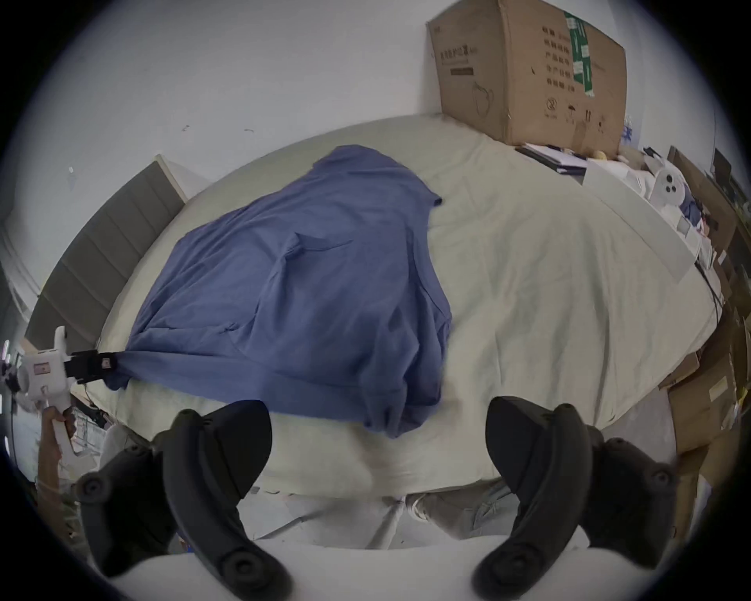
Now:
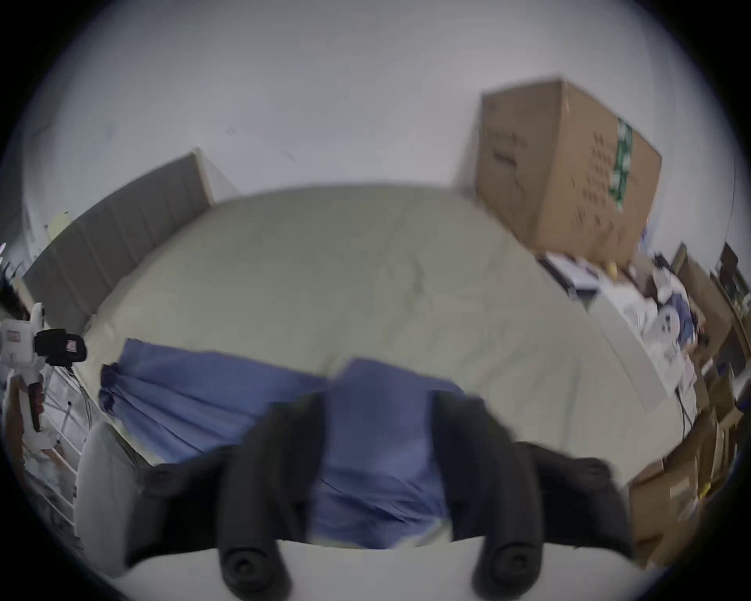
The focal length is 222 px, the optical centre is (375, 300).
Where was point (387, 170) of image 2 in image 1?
[348, 113]
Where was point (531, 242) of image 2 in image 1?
[507, 138]
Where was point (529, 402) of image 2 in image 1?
[544, 266]
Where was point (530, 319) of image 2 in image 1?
[522, 195]
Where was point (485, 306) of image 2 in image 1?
[468, 189]
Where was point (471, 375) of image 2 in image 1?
[466, 247]
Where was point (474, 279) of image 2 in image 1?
[452, 172]
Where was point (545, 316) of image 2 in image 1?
[538, 192]
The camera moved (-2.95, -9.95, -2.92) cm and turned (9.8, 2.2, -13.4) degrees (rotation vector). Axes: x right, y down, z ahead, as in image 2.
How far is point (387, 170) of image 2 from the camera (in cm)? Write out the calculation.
Match in image 1: (348, 113)
Lens distortion: too large to triangulate
Depth by eye ~ 96.0 cm
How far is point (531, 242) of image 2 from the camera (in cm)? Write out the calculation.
Match in image 1: (507, 138)
Lens distortion: too large to triangulate
Depth by eye ~ 52.2 cm
